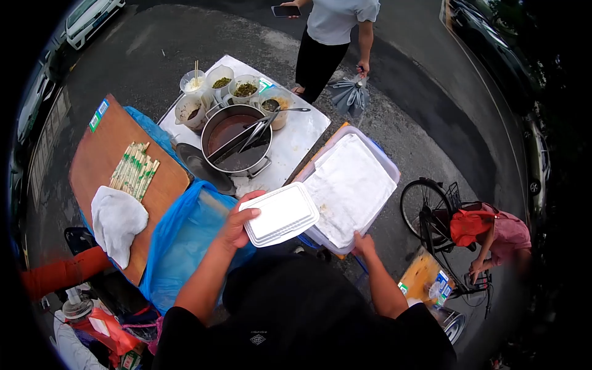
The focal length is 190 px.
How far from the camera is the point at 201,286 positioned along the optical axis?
1.110ft

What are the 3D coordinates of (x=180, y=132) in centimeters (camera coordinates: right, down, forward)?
(-63.6, -31.1, 84.3)

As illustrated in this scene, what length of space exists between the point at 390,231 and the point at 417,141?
108.6cm

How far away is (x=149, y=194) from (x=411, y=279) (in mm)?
1310

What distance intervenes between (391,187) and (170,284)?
98.4 centimetres

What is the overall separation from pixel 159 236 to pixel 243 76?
29.13 inches

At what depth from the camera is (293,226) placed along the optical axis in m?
0.416

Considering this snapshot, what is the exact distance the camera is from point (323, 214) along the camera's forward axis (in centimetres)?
76.3

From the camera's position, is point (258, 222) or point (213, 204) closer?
point (258, 222)

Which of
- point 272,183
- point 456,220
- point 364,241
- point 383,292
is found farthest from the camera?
point 456,220

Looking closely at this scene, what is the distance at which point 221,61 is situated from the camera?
2.906 ft

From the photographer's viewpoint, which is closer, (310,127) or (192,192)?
(192,192)

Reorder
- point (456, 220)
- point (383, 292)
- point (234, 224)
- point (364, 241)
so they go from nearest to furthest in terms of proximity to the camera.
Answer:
point (234, 224) < point (383, 292) < point (364, 241) < point (456, 220)

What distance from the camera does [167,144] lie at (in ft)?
1.784

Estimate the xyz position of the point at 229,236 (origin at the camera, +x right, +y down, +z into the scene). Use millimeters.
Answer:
(-159, 105, 400)

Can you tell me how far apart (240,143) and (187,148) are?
24.2cm

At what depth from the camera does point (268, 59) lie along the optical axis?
1.617m

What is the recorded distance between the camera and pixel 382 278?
1.694 feet

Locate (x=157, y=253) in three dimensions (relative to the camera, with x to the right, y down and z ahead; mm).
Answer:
(-482, 215, 485)

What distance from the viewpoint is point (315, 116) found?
0.962 metres

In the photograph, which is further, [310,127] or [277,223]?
[310,127]

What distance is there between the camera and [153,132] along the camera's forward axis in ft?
1.778

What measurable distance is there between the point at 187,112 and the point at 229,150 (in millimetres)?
305
